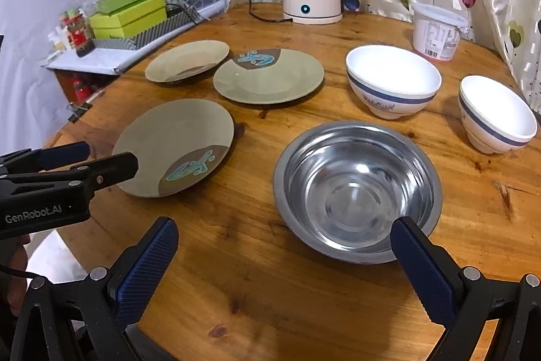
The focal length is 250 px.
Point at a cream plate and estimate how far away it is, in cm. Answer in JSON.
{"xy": [263, 75], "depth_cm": 35.4}
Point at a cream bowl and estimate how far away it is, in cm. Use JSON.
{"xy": [394, 81], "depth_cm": 28.9}
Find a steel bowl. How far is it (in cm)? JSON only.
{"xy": [345, 180], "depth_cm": 22.4}
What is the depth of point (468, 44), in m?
0.488
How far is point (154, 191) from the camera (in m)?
0.214
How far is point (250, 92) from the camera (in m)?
0.320
